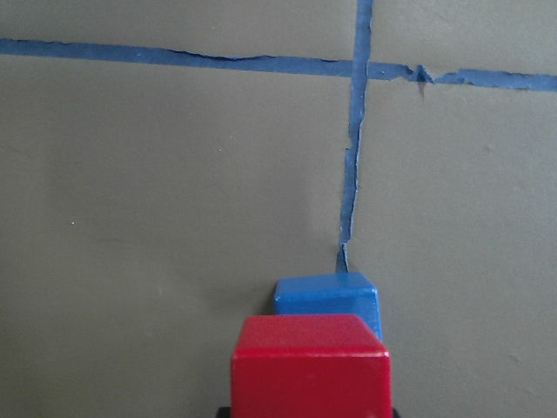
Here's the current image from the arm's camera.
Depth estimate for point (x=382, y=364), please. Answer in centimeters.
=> approximately 13.2 cm
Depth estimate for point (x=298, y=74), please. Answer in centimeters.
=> approximately 24.4 cm
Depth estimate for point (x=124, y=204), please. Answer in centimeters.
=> approximately 24.7 cm
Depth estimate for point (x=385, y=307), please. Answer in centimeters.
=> approximately 24.3 cm
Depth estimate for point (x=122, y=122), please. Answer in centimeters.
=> approximately 24.6 cm
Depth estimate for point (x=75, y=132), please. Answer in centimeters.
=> approximately 24.7 cm
